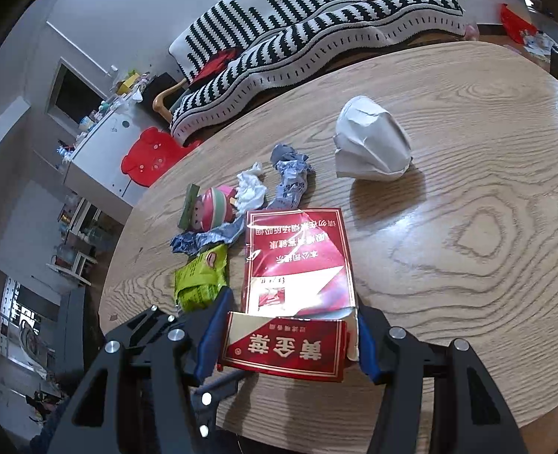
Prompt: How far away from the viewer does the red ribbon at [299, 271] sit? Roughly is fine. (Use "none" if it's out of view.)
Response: none

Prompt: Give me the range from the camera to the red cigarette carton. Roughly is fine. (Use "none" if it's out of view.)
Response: 0.12 meters.

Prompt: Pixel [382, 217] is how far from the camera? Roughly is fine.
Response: 0.18 meters.

